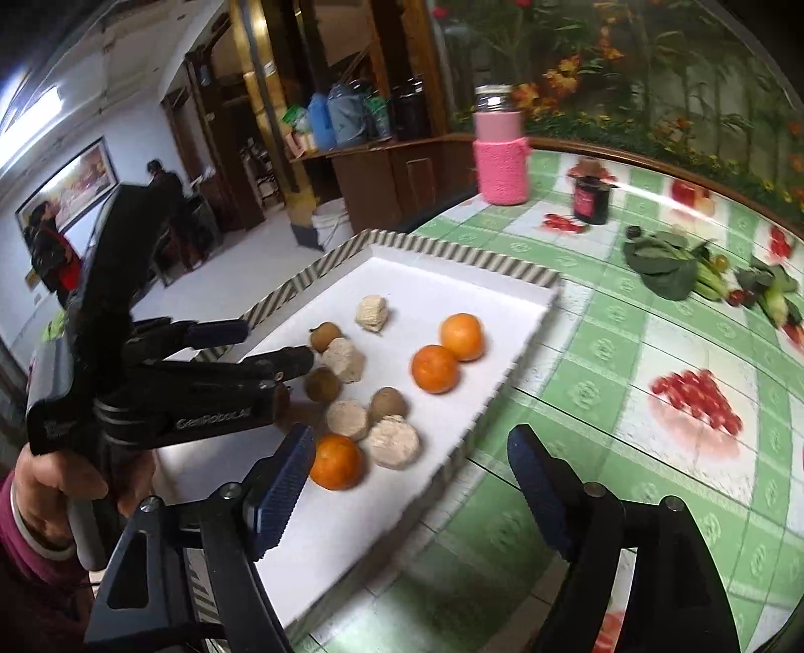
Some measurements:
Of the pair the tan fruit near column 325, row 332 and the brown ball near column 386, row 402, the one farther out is the tan fruit.
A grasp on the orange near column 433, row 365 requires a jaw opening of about 0.030m.
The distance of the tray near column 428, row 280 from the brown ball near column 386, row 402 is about 0.154m.
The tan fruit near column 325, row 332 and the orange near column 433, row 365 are 0.095m apart.
